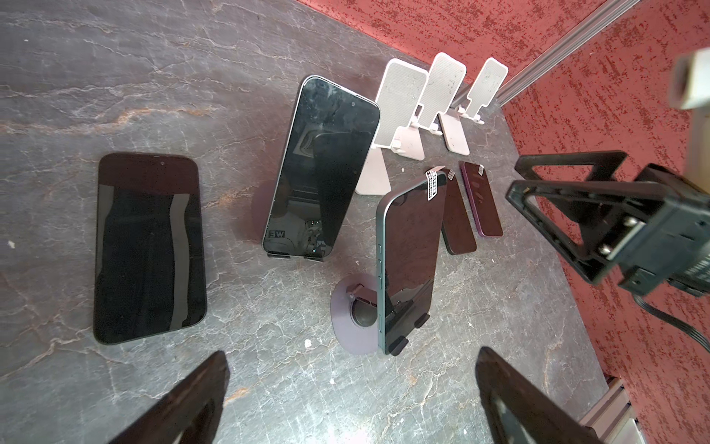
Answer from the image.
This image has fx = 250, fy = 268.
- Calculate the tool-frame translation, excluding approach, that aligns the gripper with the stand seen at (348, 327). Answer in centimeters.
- 0.2 cm left / 13.9 cm down
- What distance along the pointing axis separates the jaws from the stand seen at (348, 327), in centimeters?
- Around 14.0 cm
